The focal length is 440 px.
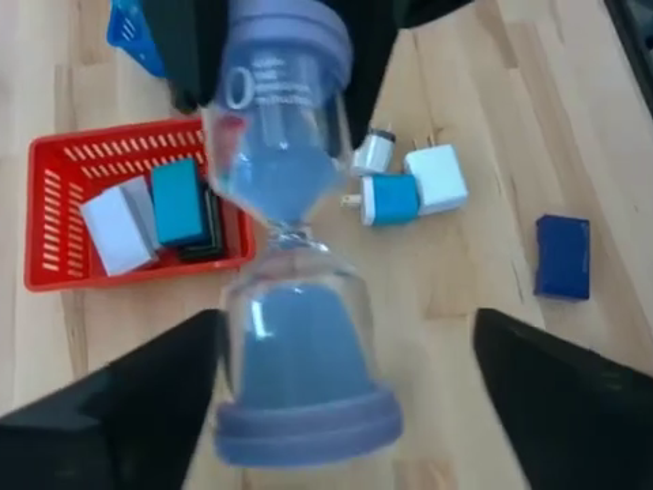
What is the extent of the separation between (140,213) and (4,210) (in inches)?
4.92

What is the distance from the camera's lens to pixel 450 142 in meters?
0.366

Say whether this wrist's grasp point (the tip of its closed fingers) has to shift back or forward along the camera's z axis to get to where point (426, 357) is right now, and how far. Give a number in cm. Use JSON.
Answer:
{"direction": "forward", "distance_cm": 21.1}

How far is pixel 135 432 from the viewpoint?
62mm

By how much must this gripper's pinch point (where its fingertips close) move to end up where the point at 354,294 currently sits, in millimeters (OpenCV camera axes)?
(0, -9, -14)

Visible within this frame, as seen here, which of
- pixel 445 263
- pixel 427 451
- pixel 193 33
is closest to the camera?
pixel 193 33

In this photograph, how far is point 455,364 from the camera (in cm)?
32.0

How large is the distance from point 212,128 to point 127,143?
257 millimetres

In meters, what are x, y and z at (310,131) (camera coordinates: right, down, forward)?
(-0.003, -0.023, 0.091)

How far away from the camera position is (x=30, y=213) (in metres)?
0.287

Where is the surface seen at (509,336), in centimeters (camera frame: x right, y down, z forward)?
(3.7, 1.9, 9.1)

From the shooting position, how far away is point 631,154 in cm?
36.5

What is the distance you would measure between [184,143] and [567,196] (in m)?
0.301

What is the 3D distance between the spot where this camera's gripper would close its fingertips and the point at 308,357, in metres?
0.024

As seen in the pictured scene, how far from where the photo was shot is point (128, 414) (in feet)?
0.198

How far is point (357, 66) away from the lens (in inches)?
4.52

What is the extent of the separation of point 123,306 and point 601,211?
377 mm

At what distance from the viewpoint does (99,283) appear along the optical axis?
0.286 m

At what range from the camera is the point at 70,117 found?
36.7 centimetres

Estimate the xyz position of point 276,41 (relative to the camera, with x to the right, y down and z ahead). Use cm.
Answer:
(-1.0, -4.1, 8.9)

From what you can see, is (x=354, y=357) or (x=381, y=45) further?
(x=381, y=45)

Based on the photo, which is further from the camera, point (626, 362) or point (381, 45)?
point (626, 362)

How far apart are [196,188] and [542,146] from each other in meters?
0.278

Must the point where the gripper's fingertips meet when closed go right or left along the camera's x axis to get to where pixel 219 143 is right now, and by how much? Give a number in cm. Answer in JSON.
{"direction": "left", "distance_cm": 2.9}

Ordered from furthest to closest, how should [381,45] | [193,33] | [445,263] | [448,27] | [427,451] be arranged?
[448,27]
[445,263]
[427,451]
[381,45]
[193,33]

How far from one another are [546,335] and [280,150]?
2.57 inches

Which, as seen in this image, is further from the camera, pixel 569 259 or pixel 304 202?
pixel 569 259
